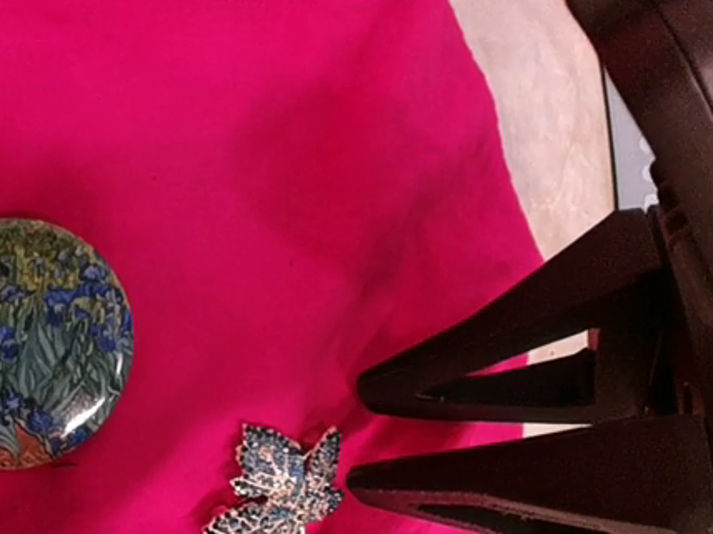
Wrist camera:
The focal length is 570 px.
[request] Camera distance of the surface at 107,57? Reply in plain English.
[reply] From the viewpoint of this photo, the surface at 107,57 is 9.8 centimetres away.
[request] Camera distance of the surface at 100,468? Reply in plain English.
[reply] From the viewpoint of this photo, the surface at 100,468 is 9.7 centimetres away.
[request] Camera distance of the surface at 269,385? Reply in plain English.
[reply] From the viewpoint of this photo, the surface at 269,385 is 12.6 centimetres away.
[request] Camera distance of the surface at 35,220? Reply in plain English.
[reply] From the viewpoint of this photo, the surface at 35,220 is 9.0 centimetres away.
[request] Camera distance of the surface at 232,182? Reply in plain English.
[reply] From the viewpoint of this photo, the surface at 232,182 is 11.9 centimetres away.
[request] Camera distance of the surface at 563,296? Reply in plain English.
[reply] From the viewpoint of this photo, the surface at 563,296 is 11.9 centimetres away.
